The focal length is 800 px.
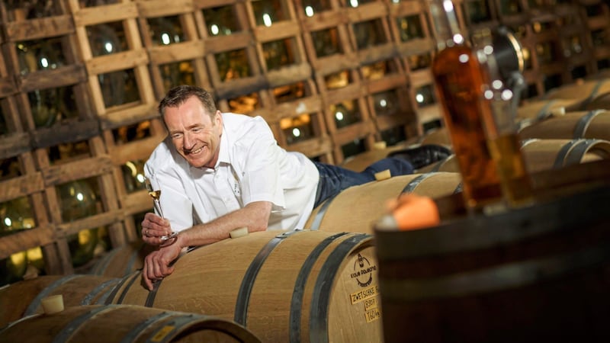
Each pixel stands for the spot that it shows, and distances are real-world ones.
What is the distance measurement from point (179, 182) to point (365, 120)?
3.08 m

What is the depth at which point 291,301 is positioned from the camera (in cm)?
299

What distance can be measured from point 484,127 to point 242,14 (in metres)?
4.82

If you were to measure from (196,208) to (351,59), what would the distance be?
3.13 metres

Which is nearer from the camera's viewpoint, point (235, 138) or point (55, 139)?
point (235, 138)

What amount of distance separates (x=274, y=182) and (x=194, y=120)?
52 cm

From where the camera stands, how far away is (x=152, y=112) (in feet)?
18.9

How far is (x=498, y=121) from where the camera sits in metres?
1.76

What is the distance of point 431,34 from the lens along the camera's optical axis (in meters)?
7.66

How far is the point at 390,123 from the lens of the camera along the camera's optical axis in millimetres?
7230

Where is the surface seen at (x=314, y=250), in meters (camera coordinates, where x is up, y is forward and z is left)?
(-0.31, 3.14, -0.04)

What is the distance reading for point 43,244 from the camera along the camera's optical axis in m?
5.28

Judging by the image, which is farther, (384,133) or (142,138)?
(384,133)

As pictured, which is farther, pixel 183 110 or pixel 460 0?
pixel 460 0

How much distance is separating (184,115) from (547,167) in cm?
190

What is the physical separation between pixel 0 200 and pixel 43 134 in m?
0.56

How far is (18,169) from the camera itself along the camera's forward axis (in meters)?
5.57

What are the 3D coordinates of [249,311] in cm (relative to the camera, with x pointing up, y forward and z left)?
(-54, 309, 21)

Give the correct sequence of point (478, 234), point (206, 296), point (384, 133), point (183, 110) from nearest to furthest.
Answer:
point (478, 234) < point (206, 296) < point (183, 110) < point (384, 133)

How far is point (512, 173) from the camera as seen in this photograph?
173 cm

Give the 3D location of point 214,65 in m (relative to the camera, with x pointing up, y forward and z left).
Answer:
(0.83, 6.19, 0.70)

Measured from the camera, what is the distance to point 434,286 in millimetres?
1571

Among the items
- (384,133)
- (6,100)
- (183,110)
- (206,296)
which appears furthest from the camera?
(384,133)
